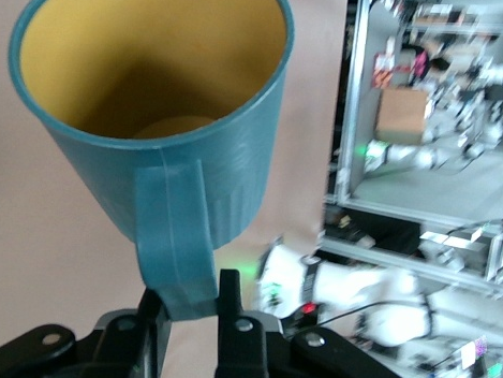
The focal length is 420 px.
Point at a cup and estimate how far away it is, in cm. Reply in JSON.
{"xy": [149, 55], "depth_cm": 15.8}
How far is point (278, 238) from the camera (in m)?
1.28
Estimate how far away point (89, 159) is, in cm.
10.2
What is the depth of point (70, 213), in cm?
48.3
